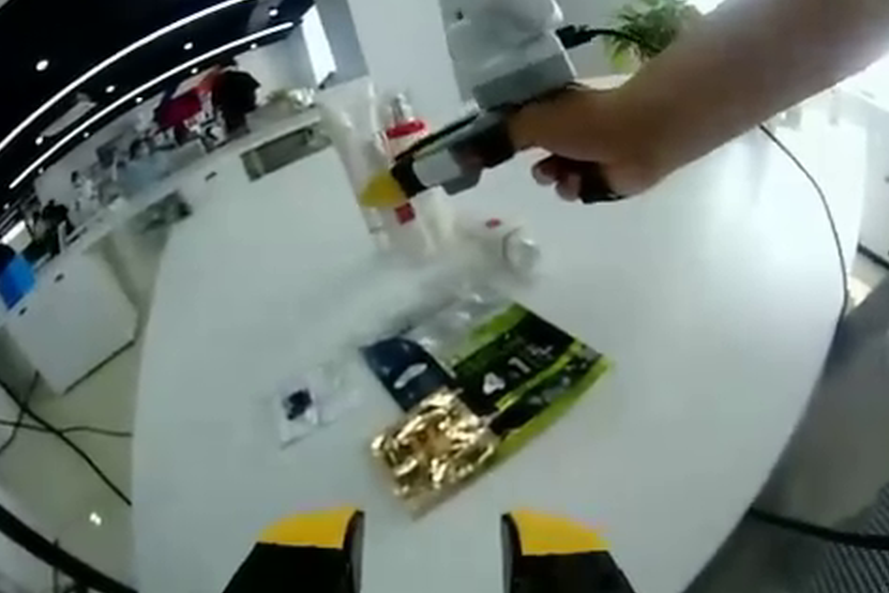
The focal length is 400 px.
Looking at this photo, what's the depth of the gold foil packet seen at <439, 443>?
roughly 21.9 cm
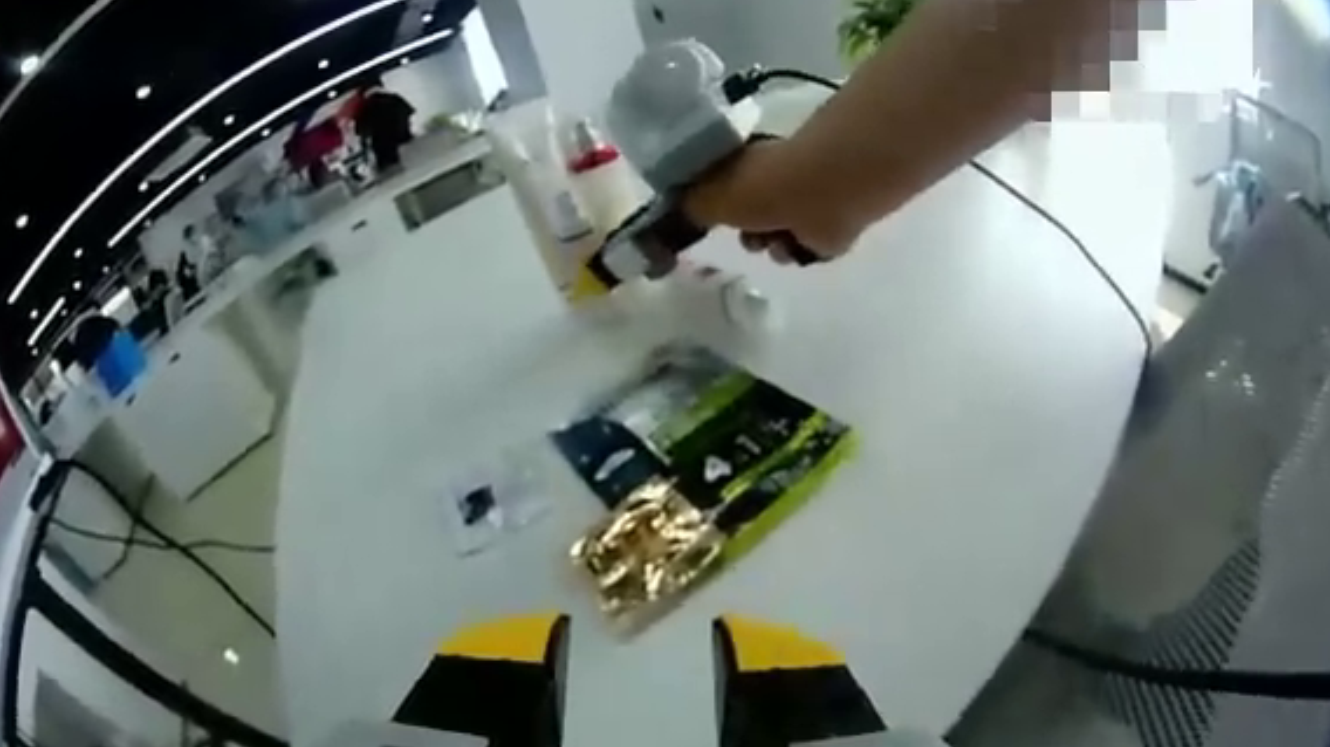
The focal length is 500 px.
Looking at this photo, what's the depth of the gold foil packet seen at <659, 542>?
roughly 22.2 cm
